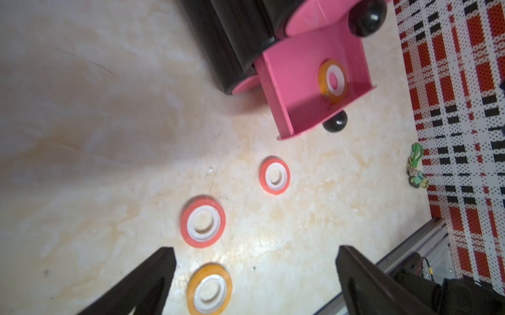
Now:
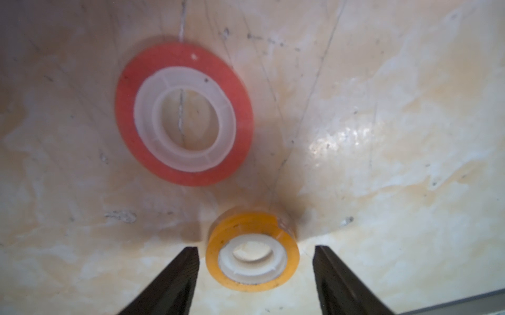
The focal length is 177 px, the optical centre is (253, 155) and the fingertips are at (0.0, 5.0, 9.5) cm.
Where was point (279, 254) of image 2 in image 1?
[222, 289]
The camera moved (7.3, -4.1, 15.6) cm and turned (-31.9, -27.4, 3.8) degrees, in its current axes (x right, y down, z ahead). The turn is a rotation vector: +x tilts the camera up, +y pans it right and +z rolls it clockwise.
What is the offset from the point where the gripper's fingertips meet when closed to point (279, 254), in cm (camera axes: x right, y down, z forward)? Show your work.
Match in image 1: (222, 289)
Lens distortion: small, but non-square pixels can throw off triangulation
Estimated depth ≈ 10.2 cm
Right of the camera ≈ 1.5 cm
Down from the camera ≈ 5.3 cm
From the fingertips = (right, down, depth) − fingertips = (1.5, 5.3, 10.2) − (0.0, 5.0, 9.5) = (1.5, 0.3, 0.7) cm
Between the fingers? yes
